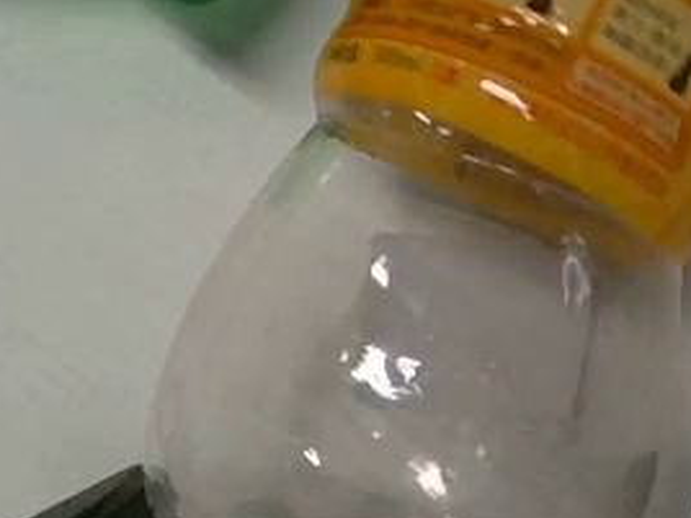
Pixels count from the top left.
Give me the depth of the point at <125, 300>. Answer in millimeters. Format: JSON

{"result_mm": 191}

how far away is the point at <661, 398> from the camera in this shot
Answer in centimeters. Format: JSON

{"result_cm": 15.3}

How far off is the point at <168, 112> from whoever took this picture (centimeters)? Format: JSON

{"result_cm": 18.9}

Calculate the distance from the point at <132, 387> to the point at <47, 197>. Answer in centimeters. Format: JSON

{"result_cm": 3.9}

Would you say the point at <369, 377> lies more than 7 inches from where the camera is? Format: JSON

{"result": false}

